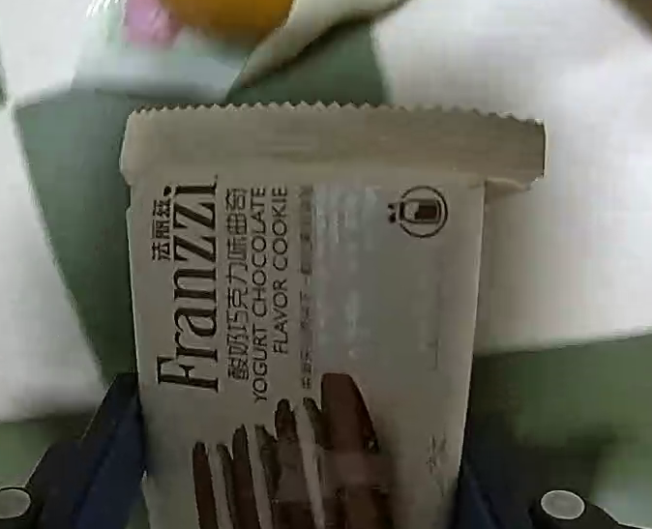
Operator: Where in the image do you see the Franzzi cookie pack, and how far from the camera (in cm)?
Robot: (317, 371), 9.1cm
